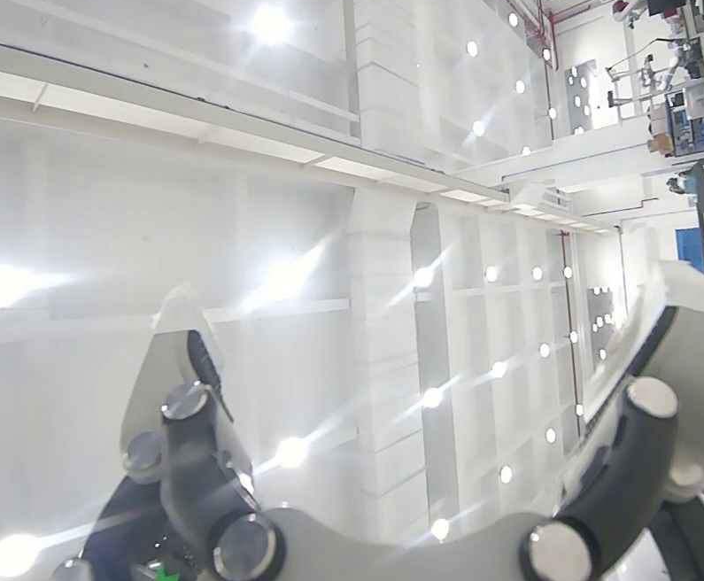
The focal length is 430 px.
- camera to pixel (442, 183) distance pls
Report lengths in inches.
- Pixel (442, 183) sits about 167.6 in away.
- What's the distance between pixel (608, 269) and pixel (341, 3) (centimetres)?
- I'd say 523.2 cm.
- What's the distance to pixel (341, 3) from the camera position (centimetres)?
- 405.8 cm, roughly.
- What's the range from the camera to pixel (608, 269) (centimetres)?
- Approximately 613.3 cm.
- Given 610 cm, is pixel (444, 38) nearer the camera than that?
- yes
